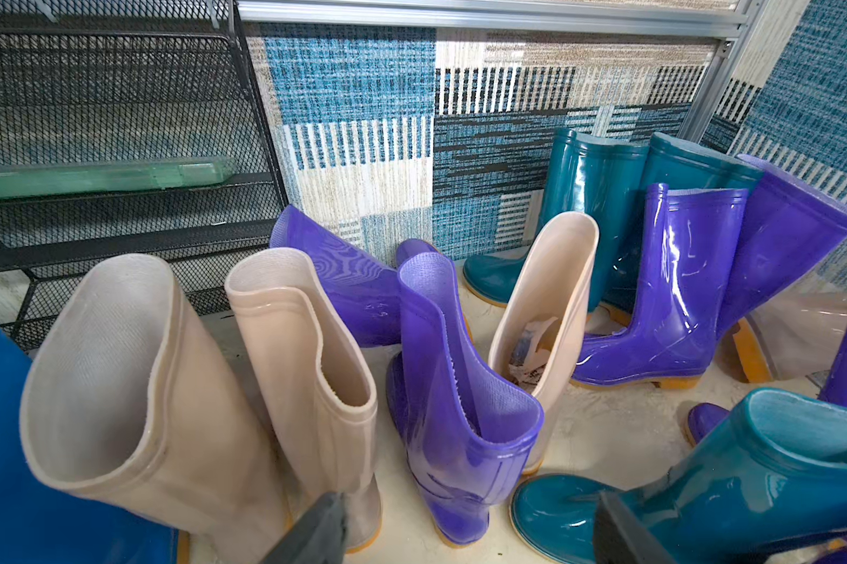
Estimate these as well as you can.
> If this image were projected onto a thin translucent screen, which side of the low purple boot at pixel column 361, row 283 would the short teal boot at pixel column 804, row 469 seem to be on, right or left, to someone standing behind the screen?
left
> If you cut the photo vertically between the short teal boot at pixel column 804, row 469 and the low purple boot at pixel column 361, row 283, would the low purple boot at pixel column 361, row 283 be on the right-hand piece?
no
